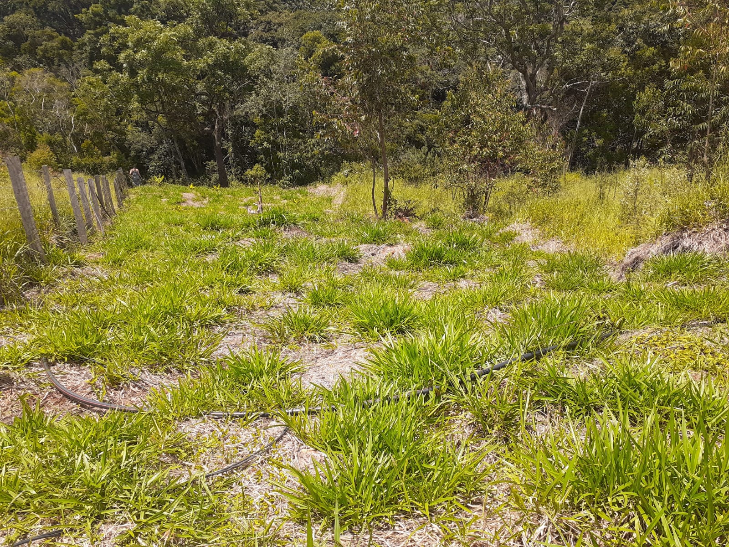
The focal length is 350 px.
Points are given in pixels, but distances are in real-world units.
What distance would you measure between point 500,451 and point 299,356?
1.87 meters

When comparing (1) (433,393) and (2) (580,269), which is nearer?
(1) (433,393)

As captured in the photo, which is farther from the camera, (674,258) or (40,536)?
(674,258)

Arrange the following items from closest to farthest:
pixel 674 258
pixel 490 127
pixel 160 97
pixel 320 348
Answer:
pixel 320 348, pixel 674 258, pixel 490 127, pixel 160 97

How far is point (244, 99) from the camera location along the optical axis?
25.9 m

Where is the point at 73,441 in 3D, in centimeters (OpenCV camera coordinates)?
(-162, 93, 193)

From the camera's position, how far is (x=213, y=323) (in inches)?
147

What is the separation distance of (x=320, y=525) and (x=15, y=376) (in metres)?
2.71

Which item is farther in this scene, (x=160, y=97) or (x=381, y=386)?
(x=160, y=97)

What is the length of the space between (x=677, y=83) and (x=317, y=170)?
880 inches

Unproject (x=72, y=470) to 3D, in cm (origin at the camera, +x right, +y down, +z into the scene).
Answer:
(-152, 102, 180)

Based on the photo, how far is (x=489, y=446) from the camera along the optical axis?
6.38ft

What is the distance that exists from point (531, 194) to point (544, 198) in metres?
1.41

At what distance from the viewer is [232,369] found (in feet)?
8.84

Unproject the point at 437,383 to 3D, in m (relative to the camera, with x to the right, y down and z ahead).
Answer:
(0.51, 0.77, 2.41)

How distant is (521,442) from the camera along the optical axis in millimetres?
1986

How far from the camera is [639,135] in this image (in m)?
26.1

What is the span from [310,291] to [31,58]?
60605 millimetres

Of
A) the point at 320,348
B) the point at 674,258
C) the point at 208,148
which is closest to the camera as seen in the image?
the point at 320,348

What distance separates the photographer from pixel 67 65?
4184 centimetres

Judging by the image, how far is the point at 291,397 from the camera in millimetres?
2504

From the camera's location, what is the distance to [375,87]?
931 centimetres

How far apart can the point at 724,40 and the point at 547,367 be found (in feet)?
25.4
